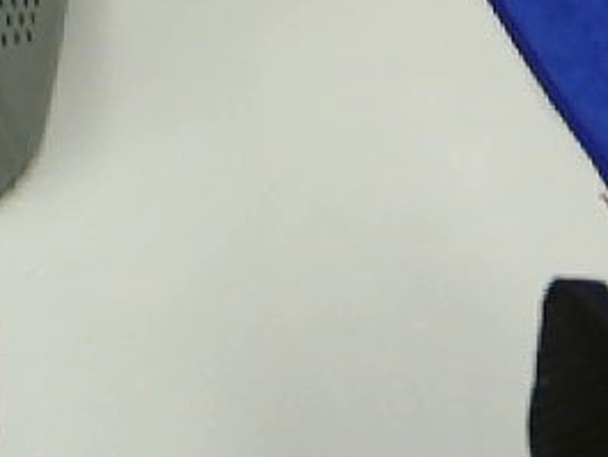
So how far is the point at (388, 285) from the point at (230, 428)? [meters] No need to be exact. around 0.08m
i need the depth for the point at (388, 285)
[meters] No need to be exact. around 0.42m
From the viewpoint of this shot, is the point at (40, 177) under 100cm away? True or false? true
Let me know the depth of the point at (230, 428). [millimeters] around 401mm
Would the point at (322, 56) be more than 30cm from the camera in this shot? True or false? true
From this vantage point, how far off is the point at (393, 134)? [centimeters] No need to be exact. around 46cm
